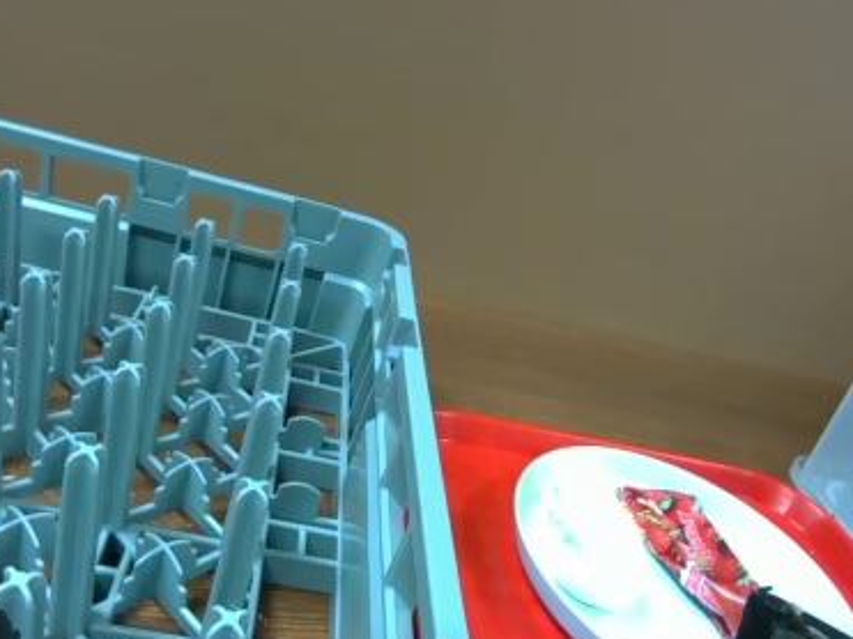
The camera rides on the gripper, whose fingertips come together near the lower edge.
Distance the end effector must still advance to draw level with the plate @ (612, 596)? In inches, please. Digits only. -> 8.1
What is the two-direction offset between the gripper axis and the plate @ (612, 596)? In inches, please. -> right by 4.5, down by 7.3
